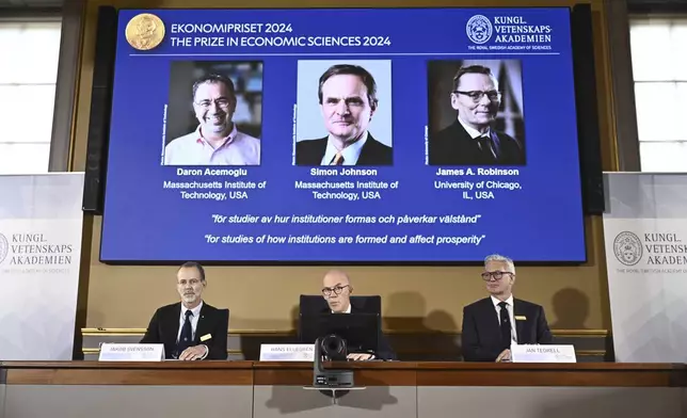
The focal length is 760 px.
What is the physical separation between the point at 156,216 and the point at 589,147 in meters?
2.85

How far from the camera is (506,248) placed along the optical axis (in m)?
4.81

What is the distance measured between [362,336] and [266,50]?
247cm

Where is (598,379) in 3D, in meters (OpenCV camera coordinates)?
(1.07, 0.71, 3.17)

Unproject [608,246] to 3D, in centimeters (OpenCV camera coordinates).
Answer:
(169, 24, 482)

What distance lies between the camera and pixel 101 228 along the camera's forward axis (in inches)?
194

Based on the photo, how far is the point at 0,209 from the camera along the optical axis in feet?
16.3

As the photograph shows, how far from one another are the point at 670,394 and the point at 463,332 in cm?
119

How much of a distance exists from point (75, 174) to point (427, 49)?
2495 millimetres

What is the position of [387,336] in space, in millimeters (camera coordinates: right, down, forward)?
(281, 809, 4797)

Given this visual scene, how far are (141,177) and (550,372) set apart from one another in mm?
2969

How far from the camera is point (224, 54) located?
517 centimetres

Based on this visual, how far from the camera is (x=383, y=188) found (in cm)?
491

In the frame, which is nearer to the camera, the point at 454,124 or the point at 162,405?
the point at 162,405

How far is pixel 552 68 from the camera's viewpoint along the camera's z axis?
200 inches

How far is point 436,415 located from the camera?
3111 millimetres

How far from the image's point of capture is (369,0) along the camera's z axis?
211 inches

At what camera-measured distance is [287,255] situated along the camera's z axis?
484 centimetres

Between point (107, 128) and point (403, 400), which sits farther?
point (107, 128)

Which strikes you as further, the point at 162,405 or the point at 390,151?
the point at 390,151

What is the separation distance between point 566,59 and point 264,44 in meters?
2.06
